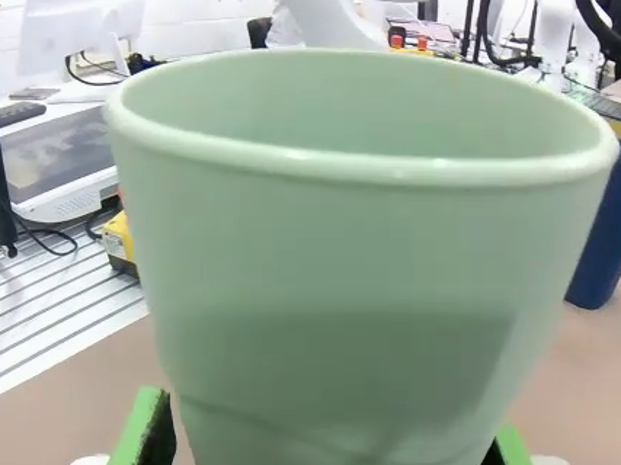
The Euclidean distance from the tumbler located at (620, 217) to the point at (6, 362) measures 20.2 inches.
The Euclidean distance from the point at (66, 394) to the point at (245, 409) measures 7.7 inches.
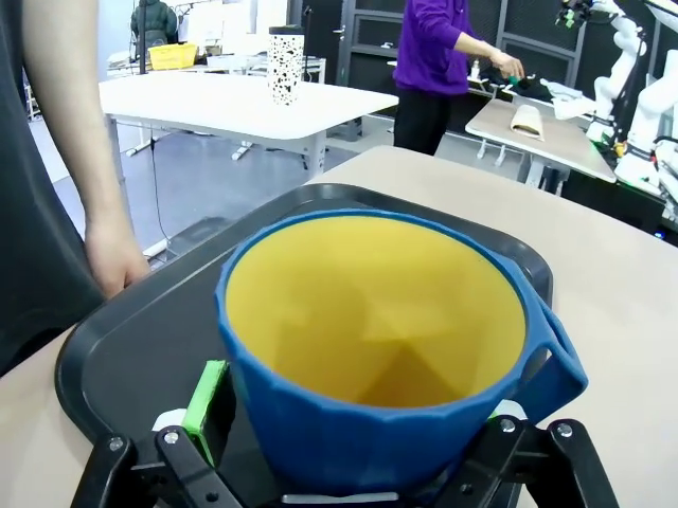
The Euclidean distance from the blue mug located at (376, 350) to the point at (431, 392) measures 1.0 inches.
The Euclidean distance from the point at (305, 90) to the point at (171, 216) measures 53.9 inches.
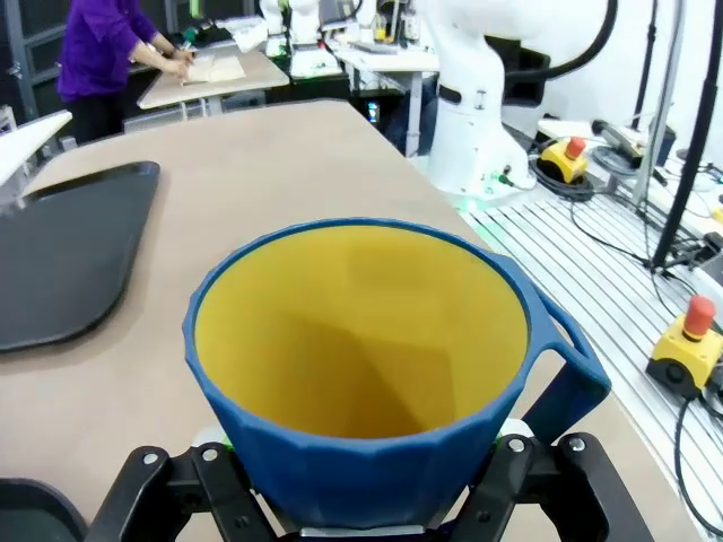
The Euclidean distance from the point at (397, 69) to the point at (183, 203) measures 56.5 inches.
The Euclidean distance from the point at (251, 33) to the point at (220, 93) measures 81.8 inches.
